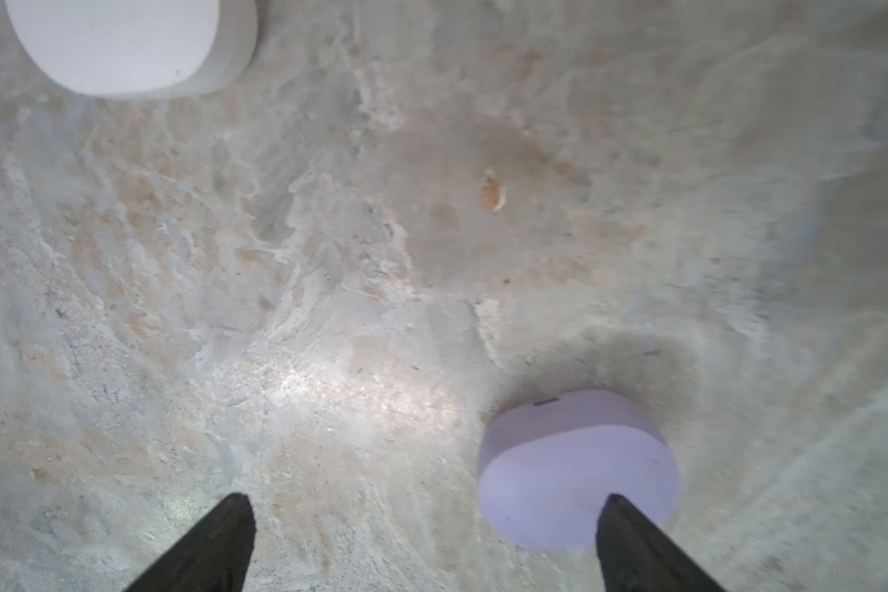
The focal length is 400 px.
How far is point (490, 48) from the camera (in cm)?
11.1
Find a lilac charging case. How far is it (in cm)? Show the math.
Location: (570, 449)
Endpoints: (479, 497), (664, 444)
Size in pixels = sqrt((664 - 479)^2 + (497 - 444)^2) = 192 px
Actual size ≈ 5.6 cm
Depth = focal length * actual size / size in pixels = 400 * 5.6 / 192 = 11.7 cm
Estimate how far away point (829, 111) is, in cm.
10.4
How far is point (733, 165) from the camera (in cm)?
11.1
